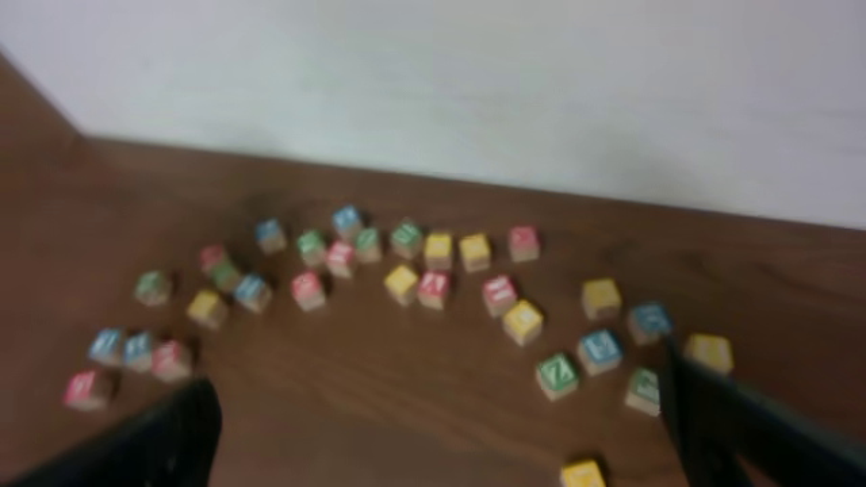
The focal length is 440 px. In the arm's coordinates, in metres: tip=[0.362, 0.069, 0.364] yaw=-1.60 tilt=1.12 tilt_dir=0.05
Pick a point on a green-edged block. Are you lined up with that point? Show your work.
Green-edged block: at (558, 372)
Spot straight below the gripper: below the picture
Gap right in the picture: about 0.076 m
Gap up in the picture: about 0.139 m
Picture right, in the arm's axes = (cos(yaw), sin(yaw)) = (cos(-1.60), sin(-1.60)) = (-0.029, -1.000)
Picture up, in the arm's axes = (-sin(yaw), cos(yaw)) = (1.000, -0.029)
Move = gap right * picture right + gap up * picture up = 0.076 * (-0.029, -1.000) + 0.139 * (1.000, -0.029) = (0.137, -0.080) m
New position = tip + move = (0.362, 0.069) + (0.137, -0.080) = (0.499, -0.011) m
Distance to move = sqrt(0.137^2 + (-0.080)^2) = 0.159 m
Lined up (within 0.02 m)? 0.159 >= 0.02, so no
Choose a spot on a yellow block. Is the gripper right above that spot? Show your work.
Yellow block: at (401, 279)
Spot straight below the gripper: below the picture
Gap right in the picture: about -0.086 m
Gap up in the picture: about 0.262 m
Picture right, in the arm's axes = (cos(yaw), sin(yaw)) = (cos(-1.60), sin(-1.60)) = (-0.029, -1.000)
Picture up, in the arm's axes = (-sin(yaw), cos(yaw)) = (1.000, -0.029)
Move = gap right * picture right + gap up * picture up = -0.086 * (-0.029, -1.000) + 0.262 * (1.000, -0.029) = (0.264, 0.078) m
New position = tip + move = (0.362, 0.069) + (0.264, 0.078) = (0.626, 0.147) m
Distance to move = sqrt(0.264^2 + 0.078^2) = 0.275 m
Lined up (within 0.02 m)? 0.275 >= 0.02, so no
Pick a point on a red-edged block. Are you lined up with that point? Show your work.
Red-edged block: at (501, 295)
Spot straight below the gripper: below the picture
Gap right in the picture: about 0.029 m
Gap up in the picture: about 0.229 m
Picture right, in the arm's axes = (cos(yaw), sin(yaw)) = (cos(-1.60), sin(-1.60)) = (-0.029, -1.000)
Picture up, in the arm's axes = (-sin(yaw), cos(yaw)) = (1.000, -0.029)
Move = gap right * picture right + gap up * picture up = 0.029 * (-0.029, -1.000) + 0.229 * (1.000, -0.029) = (0.228, -0.036) m
New position = tip + move = (0.362, 0.069) + (0.228, -0.036) = (0.590, 0.033) m
Distance to move = sqrt(0.228^2 + (-0.036)^2) = 0.231 m
Lined up (within 0.02 m)? 0.231 >= 0.02, so no
